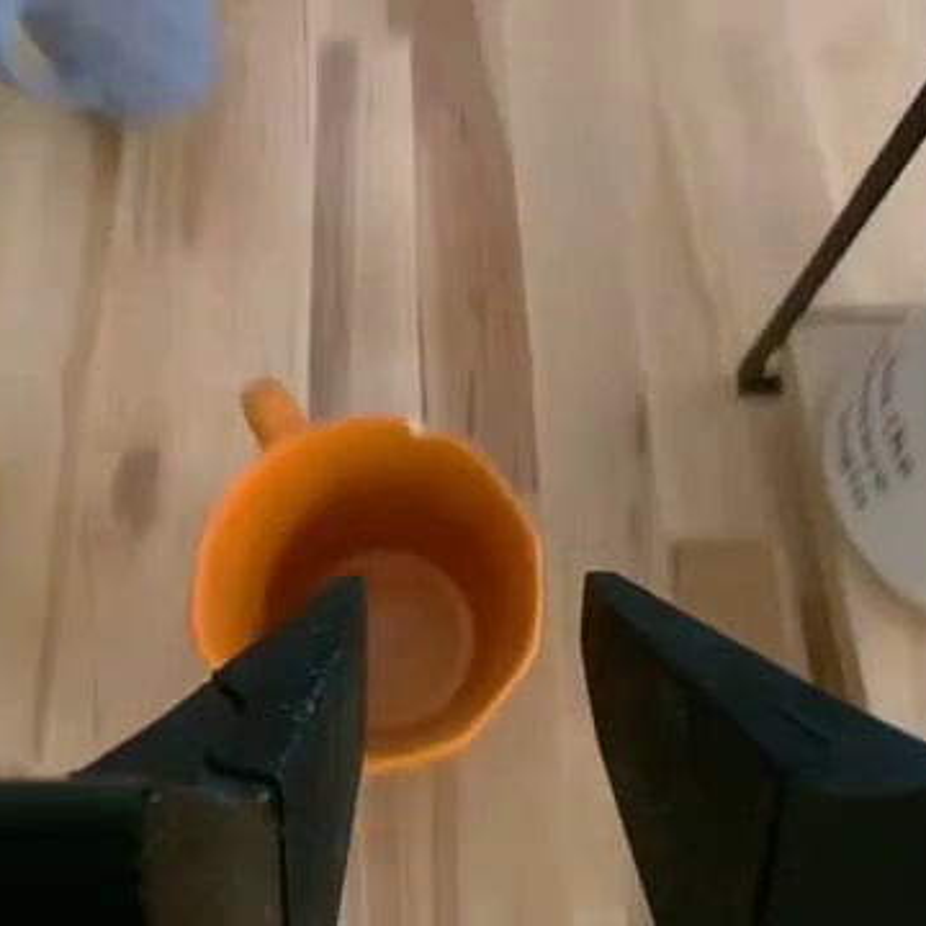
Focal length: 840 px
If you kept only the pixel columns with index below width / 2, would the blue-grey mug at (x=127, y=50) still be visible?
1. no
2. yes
2
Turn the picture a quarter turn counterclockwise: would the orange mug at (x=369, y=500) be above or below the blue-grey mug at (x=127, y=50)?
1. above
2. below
1
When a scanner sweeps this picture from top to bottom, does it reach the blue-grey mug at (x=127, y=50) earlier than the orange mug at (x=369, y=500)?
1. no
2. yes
2
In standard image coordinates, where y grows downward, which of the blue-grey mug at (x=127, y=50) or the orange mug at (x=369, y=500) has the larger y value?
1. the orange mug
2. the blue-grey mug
1
